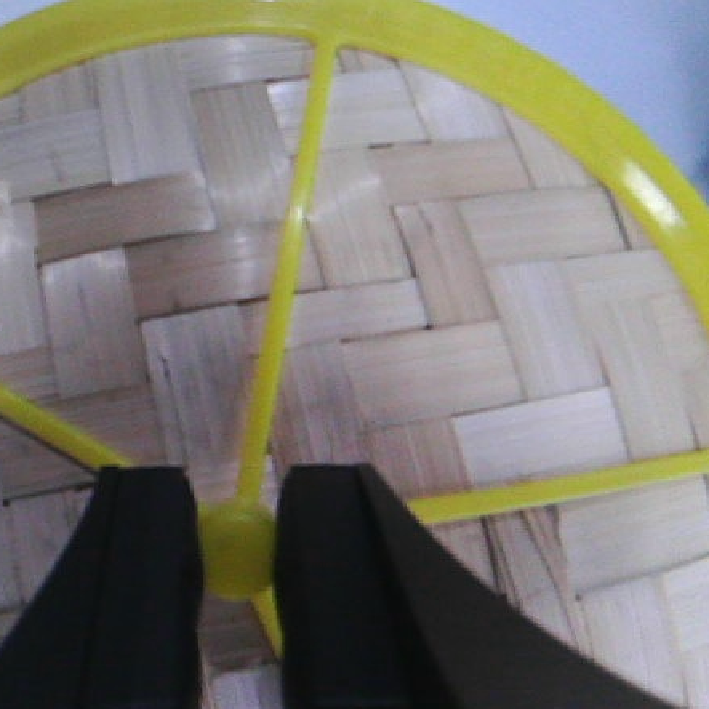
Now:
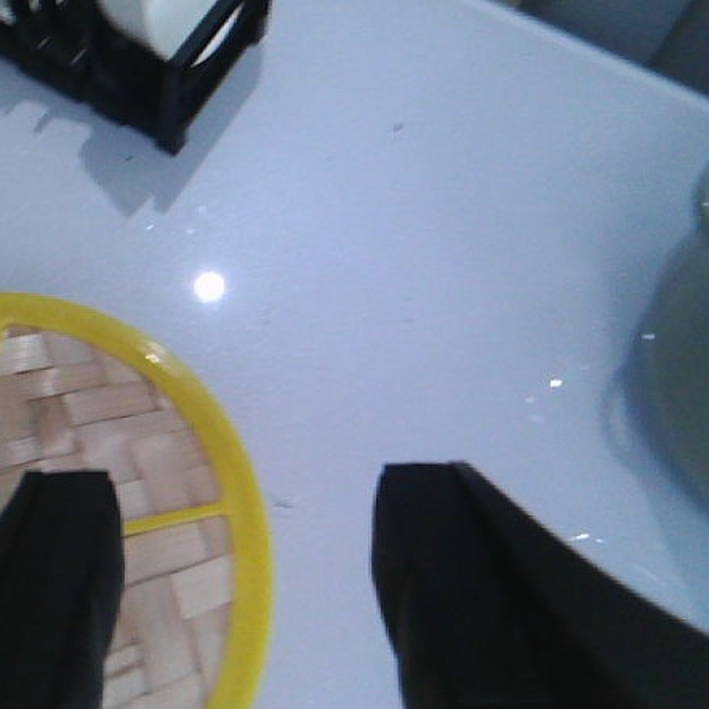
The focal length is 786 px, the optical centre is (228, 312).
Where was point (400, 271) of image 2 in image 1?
hidden
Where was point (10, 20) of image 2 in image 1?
out of view
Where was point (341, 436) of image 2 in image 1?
hidden
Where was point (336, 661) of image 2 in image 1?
hidden
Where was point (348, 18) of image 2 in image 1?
out of view
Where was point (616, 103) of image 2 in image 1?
out of view
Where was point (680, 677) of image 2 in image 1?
on the gripper
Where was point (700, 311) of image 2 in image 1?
out of view
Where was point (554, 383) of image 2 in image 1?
hidden
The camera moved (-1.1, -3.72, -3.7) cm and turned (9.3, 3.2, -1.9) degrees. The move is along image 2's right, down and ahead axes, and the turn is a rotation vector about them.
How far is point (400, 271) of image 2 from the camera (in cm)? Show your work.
In image 1: hidden, so can't triangulate
Estimated depth ≈ 48.4 cm
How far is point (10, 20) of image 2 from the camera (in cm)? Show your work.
In image 1: out of view, so can't triangulate
Estimated depth ≈ 49.0 cm
